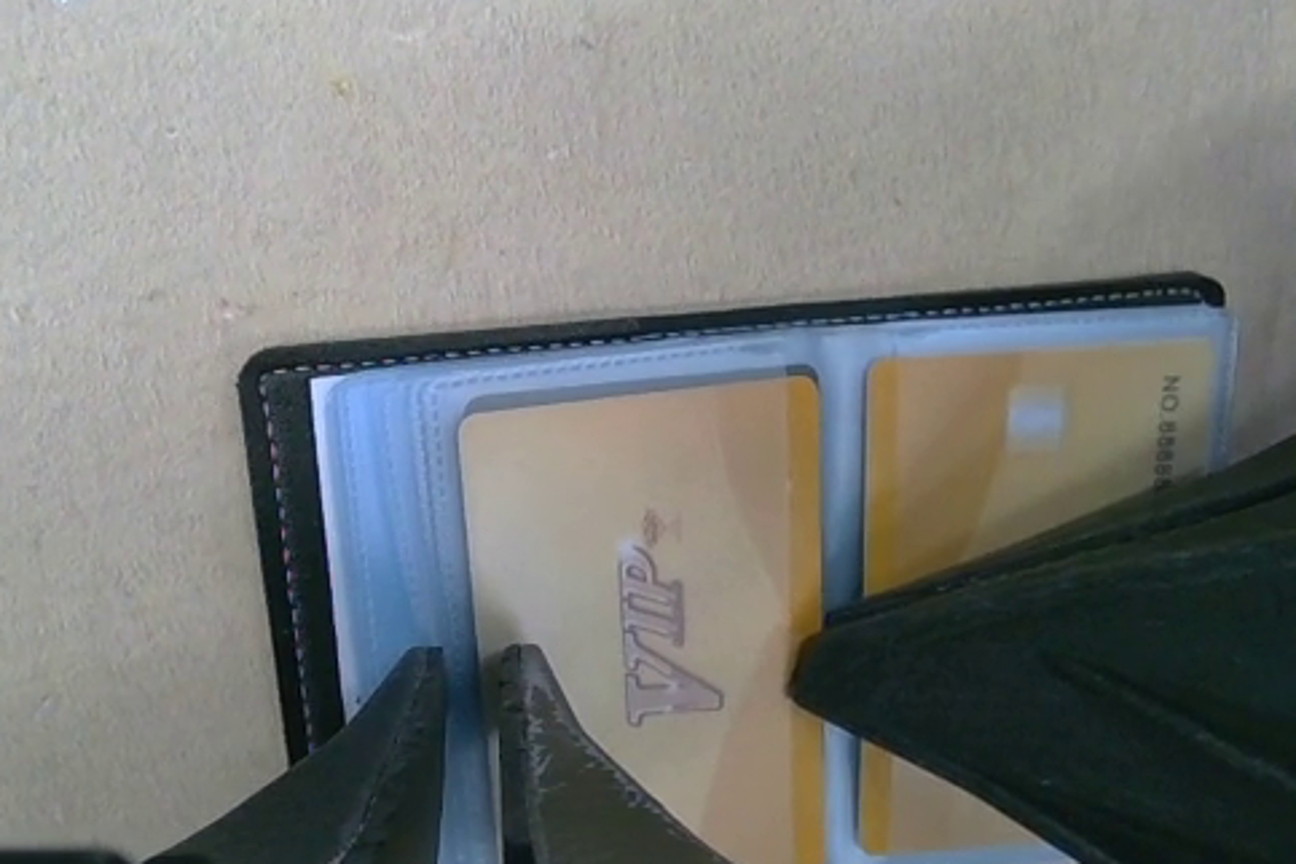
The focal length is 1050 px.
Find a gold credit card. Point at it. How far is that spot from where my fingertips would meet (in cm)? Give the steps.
Where the fingertips would meet: at (473, 670), depth ≈ 14.8 cm
Gold credit card: at (645, 524), depth ≈ 15.4 cm
Ahead = object depth - fingertip depth = 15.4 - 14.8 = 0.6 cm
Right of the fingertips ≈ 2.5 cm
Down from the fingertips ≈ -2.0 cm
Distance = √(ahead² + right² + down²) = √(0.6² + 2.5² + (-2.0)²) = 3.3 cm
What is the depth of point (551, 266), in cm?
15.3
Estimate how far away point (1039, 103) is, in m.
0.166
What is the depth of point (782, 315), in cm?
16.3
